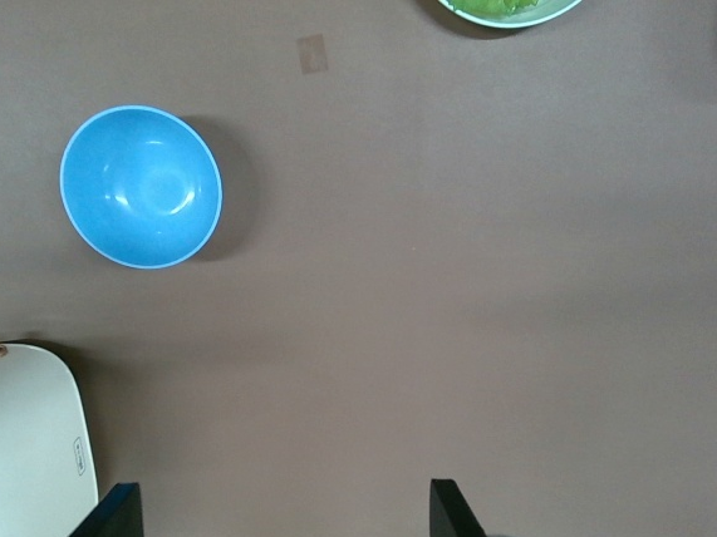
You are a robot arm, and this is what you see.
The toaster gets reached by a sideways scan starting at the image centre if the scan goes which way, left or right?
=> left
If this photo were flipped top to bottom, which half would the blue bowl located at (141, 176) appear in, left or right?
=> left
